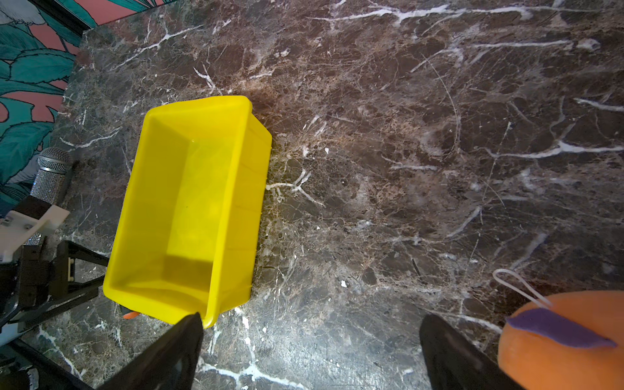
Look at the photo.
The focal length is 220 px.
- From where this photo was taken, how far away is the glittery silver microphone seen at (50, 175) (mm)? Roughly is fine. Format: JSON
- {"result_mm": 451}
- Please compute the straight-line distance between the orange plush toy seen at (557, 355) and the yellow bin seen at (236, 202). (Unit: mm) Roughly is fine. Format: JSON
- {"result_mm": 258}
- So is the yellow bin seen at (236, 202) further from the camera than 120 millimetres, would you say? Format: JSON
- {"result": true}
